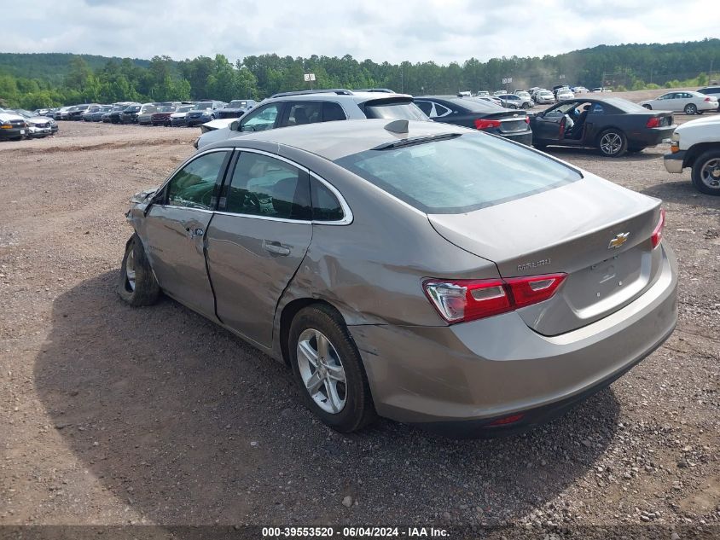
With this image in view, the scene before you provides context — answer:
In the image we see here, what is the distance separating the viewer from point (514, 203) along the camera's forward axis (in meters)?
3.13

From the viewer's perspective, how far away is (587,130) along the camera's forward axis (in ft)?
47.6

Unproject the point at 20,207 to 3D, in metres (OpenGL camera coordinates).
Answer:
(-6.00, 1.10, -10.32)

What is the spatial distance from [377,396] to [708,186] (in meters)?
8.34

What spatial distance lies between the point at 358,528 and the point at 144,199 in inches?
146

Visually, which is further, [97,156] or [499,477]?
[97,156]

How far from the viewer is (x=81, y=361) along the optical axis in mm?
4502

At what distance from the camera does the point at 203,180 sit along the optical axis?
4390 mm

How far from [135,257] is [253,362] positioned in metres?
1.78

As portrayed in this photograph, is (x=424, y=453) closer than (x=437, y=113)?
Yes

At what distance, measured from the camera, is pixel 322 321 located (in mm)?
3180

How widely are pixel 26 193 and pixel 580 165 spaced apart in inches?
456

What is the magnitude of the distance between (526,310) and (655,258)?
118 cm

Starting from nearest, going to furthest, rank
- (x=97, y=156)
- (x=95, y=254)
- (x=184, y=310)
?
(x=184, y=310), (x=95, y=254), (x=97, y=156)

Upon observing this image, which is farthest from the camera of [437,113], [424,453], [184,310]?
[437,113]

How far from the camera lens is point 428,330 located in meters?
2.66

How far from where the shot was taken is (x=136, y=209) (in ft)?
17.2

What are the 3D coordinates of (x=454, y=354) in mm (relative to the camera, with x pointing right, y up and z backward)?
(421, -377, -2614)

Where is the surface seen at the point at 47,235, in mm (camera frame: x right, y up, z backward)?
(-4406, 493, -8247)

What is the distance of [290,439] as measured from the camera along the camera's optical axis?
3398 millimetres

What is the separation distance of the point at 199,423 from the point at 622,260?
2631 mm

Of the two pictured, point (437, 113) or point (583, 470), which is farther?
point (437, 113)

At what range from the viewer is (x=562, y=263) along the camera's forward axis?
2743 mm
